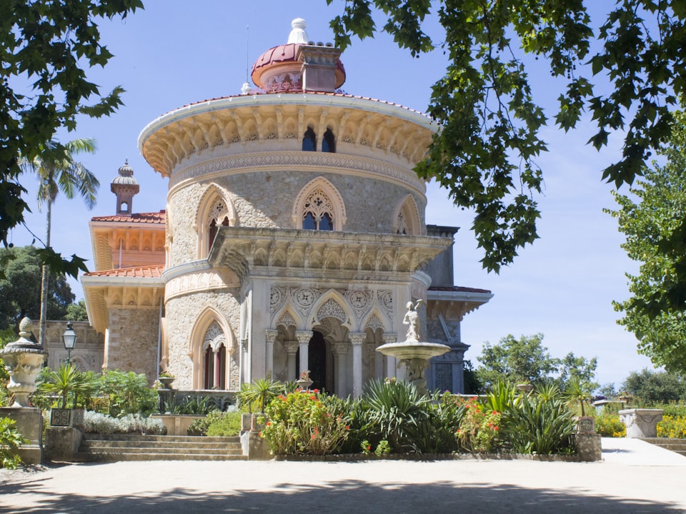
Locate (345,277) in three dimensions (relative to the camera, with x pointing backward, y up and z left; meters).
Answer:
(-21.64, -0.53, -0.06)

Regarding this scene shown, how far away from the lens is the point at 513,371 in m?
50.2

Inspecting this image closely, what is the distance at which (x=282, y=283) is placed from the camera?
69.7 feet

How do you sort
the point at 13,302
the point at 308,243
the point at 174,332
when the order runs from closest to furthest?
the point at 308,243, the point at 174,332, the point at 13,302

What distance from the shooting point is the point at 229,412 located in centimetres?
1882

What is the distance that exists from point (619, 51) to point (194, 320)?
18790 mm

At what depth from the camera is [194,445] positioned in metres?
16.6

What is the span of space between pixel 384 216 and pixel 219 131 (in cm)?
548

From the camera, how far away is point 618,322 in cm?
2420

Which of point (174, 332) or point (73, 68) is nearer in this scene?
point (73, 68)

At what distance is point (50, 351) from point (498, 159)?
3317 cm

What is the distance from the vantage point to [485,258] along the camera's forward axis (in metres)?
9.66

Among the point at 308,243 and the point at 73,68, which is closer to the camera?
the point at 73,68

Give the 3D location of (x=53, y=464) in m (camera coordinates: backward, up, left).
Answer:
(-14.28, -3.59, 5.01)

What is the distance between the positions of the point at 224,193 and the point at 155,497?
619 inches

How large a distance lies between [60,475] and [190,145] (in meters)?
14.7

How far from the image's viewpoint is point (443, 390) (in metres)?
28.3

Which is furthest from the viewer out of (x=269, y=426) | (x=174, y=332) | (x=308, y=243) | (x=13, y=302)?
(x=13, y=302)

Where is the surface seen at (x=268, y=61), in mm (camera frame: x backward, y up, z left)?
(-28866, 6811, 2603)

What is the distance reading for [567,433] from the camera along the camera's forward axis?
50.9 feet

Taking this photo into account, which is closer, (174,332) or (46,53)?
(46,53)

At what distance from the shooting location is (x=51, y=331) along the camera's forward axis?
126ft

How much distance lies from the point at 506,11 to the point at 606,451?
11077mm
